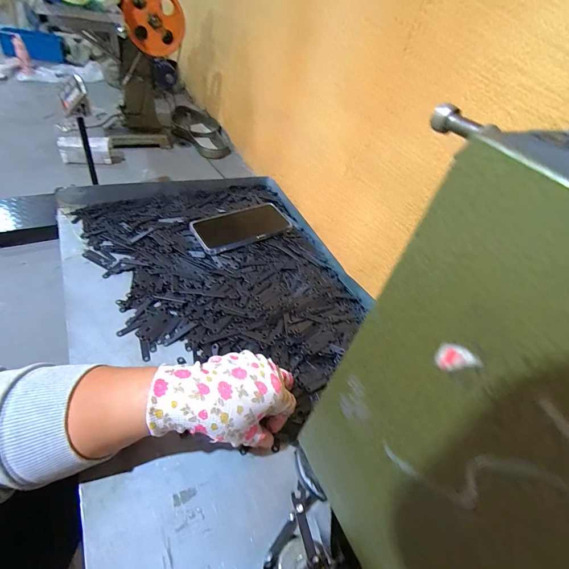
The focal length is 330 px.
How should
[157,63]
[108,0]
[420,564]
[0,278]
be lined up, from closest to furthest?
[420,564] < [0,278] < [108,0] < [157,63]

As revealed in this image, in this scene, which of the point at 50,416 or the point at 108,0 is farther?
the point at 108,0

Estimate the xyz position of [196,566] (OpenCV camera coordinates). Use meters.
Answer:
(-0.073, 0.233, 0.271)

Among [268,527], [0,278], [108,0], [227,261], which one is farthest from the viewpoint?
[108,0]

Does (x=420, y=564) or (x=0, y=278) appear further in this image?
(x=0, y=278)

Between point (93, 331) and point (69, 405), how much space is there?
15.7 cm

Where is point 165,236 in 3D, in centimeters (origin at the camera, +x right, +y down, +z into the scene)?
(-19.5, -7.9, 53.8)

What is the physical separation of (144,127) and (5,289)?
148.2 centimetres

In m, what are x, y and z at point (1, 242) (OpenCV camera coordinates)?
(-1.282, -0.190, 1.489)

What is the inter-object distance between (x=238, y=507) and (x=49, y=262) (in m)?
1.597

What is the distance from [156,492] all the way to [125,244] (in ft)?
1.198

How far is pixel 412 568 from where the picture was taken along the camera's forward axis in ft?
0.265

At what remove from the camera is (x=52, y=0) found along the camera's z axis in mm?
1511

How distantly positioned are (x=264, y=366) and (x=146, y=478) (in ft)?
0.492

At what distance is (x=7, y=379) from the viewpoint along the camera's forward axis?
28.3cm

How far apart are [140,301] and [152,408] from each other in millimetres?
216

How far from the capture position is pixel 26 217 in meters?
1.562

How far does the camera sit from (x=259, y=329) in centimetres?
43.7

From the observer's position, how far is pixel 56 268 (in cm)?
149.5

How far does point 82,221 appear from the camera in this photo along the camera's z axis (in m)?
0.547

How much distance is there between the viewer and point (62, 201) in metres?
0.558

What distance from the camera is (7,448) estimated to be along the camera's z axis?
0.839ft

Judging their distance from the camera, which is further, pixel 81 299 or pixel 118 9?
pixel 118 9
